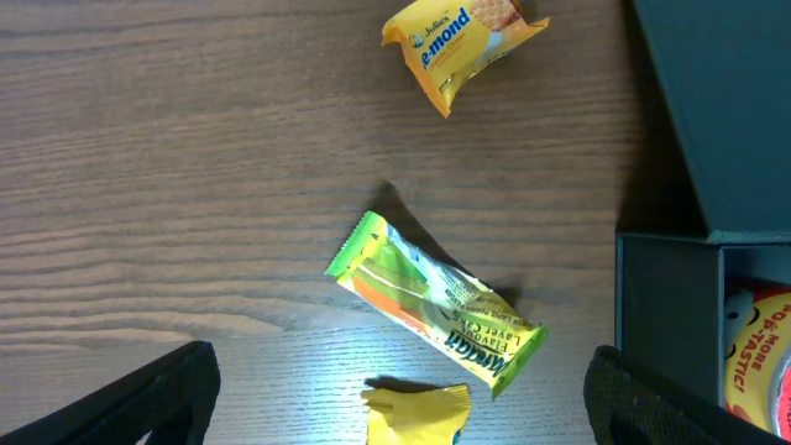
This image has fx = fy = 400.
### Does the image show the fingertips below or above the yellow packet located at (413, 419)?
Above.

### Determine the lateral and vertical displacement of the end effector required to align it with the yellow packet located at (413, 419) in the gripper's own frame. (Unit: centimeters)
0.9 cm to the right, 12.7 cm down.

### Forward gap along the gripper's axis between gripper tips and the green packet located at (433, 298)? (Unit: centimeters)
Approx. 11.2 cm.

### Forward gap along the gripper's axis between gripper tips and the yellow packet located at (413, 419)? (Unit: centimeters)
Approx. 8.4 cm.

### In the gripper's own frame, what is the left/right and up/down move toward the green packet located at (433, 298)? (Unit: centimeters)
2.0 cm to the right, 6.4 cm down.

